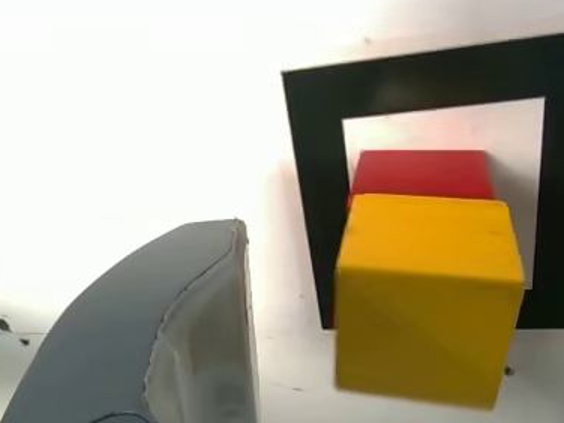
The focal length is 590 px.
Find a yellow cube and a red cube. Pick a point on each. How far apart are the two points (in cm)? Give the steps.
Yellow cube: at (425, 297), depth ≈ 13.7 cm
Red cube: at (419, 174), depth ≈ 18.0 cm
Difference across the image ≈ 3.8 cm
Depth difference = 18.0 - 13.7 = 4.3 cm
Distance = sqrt(difference across the image^2 + depth difference^2) = sqrt(3.8^2 + 4.3^2) = 5.7 cm
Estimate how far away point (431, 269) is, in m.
0.14
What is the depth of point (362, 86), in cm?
18.8
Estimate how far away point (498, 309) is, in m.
0.13
